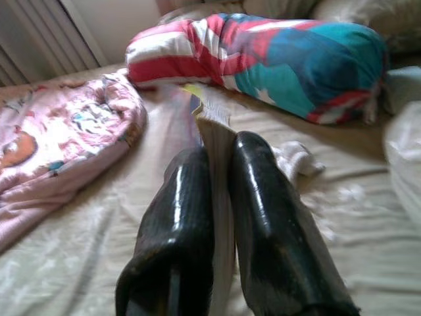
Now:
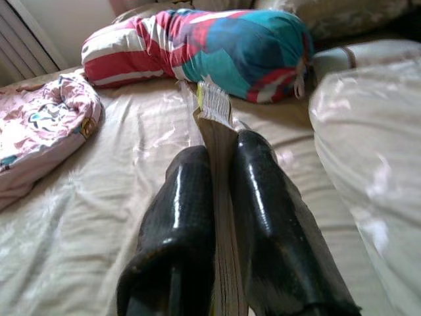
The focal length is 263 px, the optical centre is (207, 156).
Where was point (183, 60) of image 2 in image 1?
[237, 71]
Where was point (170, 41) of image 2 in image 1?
[223, 49]
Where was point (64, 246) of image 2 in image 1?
[111, 266]
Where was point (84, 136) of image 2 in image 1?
[128, 144]
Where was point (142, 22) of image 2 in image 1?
[193, 26]
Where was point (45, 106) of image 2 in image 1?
[88, 106]
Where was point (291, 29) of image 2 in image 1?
[371, 47]
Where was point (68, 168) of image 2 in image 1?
[112, 177]
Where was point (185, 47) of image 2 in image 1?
[241, 57]
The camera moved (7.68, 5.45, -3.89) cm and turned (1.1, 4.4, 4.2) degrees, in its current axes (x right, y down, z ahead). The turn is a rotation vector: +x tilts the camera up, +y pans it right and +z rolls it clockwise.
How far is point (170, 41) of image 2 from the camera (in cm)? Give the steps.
In image 1: (223, 49)
Lens distortion: small
Without the rotation = (223, 49) rotated by (-1.1, -4.4, -4.2) degrees = (195, 55)
Shift in x = 195 - 170 = 25 px
Pixels from centre = 195 - 207 = -12 px
Depth = (focal length * move right - pixels from centre * move ahead) / shift = (263 * 7.68 - (-12) * (-3.89)) / 25 = (2019.84 - 46.68) / 25 = 1973.16 / 25 = 78.9 cm
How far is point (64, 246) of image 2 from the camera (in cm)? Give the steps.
In image 1: (111, 266)
Lens distortion: small
Without the rotation = (111, 266) rotated by (-1.1, -4.4, -4.2) degrees = (95, 283)
Shift in y = 283 - 246 = 37 px
Pixels from centre = 283 - 156 = 127 px
Depth = (focal length * move down - pixels from centre * move ahead) / shift = (263 * 5.45 - 127 * (-3.89)) / 37 = (1433.35 - (-494.03)) / 37 = 1927.38 / 37 = 52.1 cm
